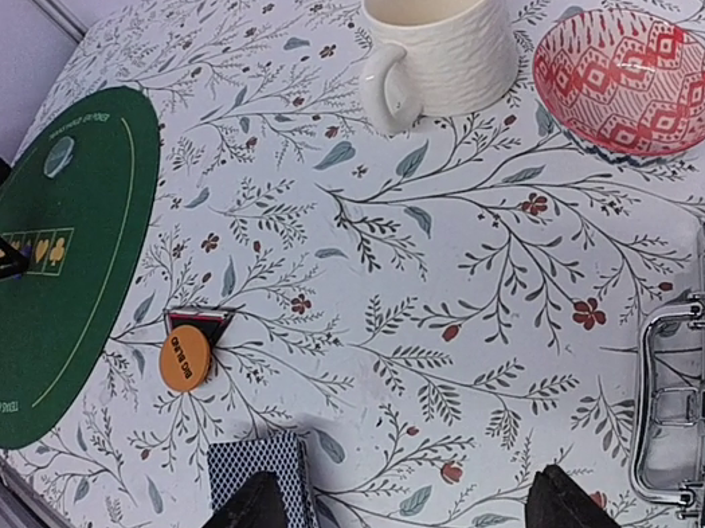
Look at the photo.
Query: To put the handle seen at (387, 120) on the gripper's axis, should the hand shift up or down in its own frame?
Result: Move up.
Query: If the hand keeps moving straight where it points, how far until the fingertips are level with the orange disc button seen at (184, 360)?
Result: Something like 17.2cm.
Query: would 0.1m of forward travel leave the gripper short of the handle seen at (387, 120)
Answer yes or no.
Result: Yes.
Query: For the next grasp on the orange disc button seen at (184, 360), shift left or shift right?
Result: Left, no doubt.
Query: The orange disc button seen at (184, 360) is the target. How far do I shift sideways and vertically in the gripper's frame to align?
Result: Shift 15.1cm left and 10.2cm down.
